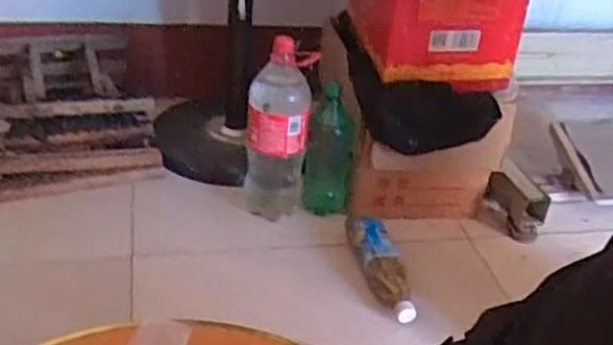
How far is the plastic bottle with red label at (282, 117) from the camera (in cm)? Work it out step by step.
Edges: (284, 35), (272, 220)
Physical span ≈ 31.9 cm
Span in the image = √((284 − 272)² + (220 − 35)²) = 185 px
Focal length ≈ 680 px
Distance from the camera = focal length × physical span / span in the image = 680 × 31.9 / 185 = 117.3 cm
